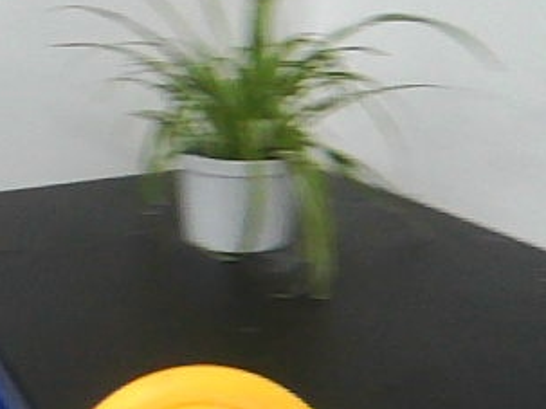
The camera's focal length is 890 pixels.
In camera coordinates, the surface at <339, 310> has a depth of 0.97 m.
Of the surface at <130, 22> and the surface at <516, 195>, the one sitting further away is the surface at <130, 22>.
The surface at <157, 303> lies at roughly 0.99 m from the camera.
From the camera's viewpoint, the closer of the surface at <40, 199> and the surface at <218, 150> is the surface at <218, 150>.
The z-distance from the camera to the surface at <510, 150> is 1.28 m.
The surface at <40, 199> and the surface at <130, 22> sit about 0.34 m from each other.
